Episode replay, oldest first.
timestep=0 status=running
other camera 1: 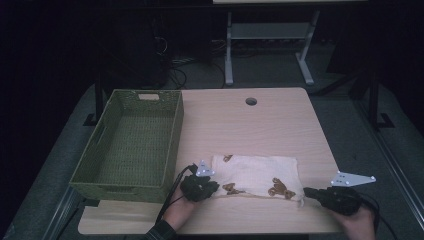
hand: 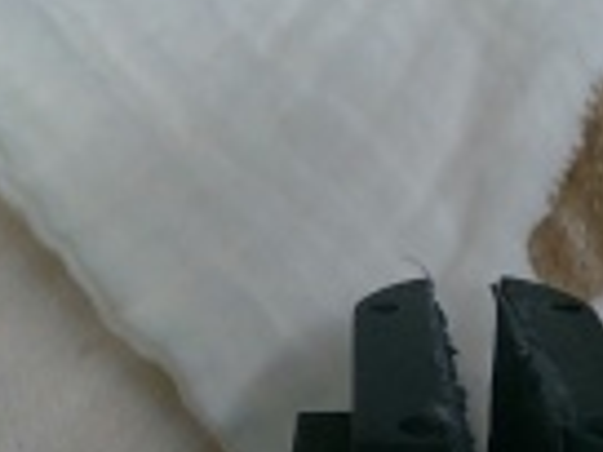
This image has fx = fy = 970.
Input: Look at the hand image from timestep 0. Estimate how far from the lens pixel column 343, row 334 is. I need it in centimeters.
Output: 12 centimeters
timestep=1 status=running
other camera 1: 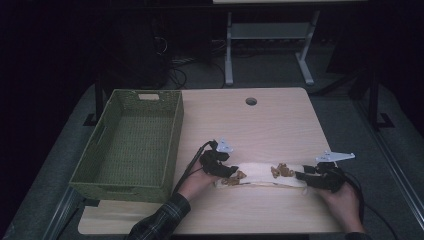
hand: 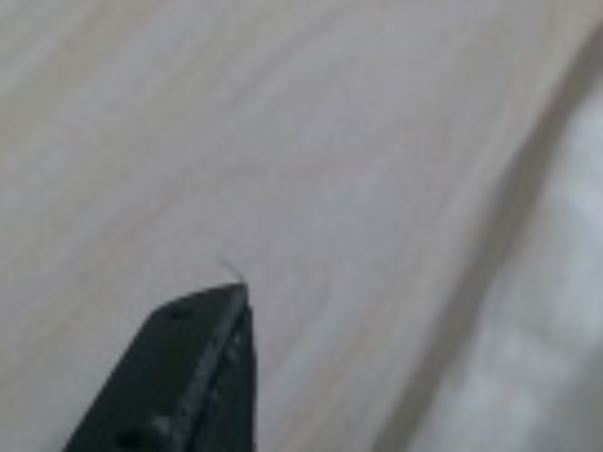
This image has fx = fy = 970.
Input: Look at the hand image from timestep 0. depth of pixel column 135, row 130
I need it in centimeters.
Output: 13 centimeters
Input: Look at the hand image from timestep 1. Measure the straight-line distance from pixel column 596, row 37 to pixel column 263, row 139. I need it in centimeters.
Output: 6 centimeters
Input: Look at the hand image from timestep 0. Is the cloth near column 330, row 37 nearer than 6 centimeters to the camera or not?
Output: no
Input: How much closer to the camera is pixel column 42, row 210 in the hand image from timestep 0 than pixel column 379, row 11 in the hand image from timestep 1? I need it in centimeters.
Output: 3 centimeters
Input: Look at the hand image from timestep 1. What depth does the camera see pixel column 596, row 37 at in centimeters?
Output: 15 centimeters
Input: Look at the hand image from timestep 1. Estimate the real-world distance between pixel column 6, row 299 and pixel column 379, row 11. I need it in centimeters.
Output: 7 centimeters
